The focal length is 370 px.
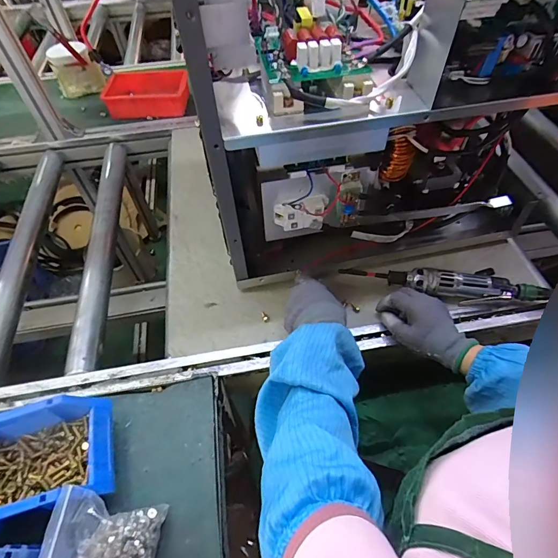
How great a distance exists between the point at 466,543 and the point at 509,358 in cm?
31.2

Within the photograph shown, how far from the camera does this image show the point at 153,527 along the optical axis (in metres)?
0.40

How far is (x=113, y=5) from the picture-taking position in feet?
4.29

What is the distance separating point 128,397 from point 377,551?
1.197ft

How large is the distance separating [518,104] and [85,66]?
965 millimetres

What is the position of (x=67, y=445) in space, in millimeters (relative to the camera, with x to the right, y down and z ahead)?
(-245, 191, 444)

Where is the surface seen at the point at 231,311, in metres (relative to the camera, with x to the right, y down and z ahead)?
(-0.074, 0.049, 0.593)

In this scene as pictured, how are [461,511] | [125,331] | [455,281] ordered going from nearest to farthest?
1. [461,511]
2. [455,281]
3. [125,331]

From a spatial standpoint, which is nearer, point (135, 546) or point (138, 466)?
point (135, 546)

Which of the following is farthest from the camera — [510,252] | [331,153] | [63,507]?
[510,252]

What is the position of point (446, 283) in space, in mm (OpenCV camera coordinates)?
(260, 6, 568)

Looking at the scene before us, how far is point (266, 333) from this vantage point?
1.887ft

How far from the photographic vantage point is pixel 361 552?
245mm

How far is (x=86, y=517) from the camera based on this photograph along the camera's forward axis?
1.262ft

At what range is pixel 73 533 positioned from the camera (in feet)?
1.25

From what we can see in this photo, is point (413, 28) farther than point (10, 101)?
No

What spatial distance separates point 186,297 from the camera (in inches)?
24.21

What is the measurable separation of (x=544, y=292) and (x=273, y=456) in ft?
1.60

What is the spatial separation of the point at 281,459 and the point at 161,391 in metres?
0.24

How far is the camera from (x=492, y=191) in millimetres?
638

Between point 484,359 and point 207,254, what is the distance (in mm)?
460

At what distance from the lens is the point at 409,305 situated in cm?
52.6

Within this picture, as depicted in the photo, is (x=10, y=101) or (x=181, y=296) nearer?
(x=181, y=296)
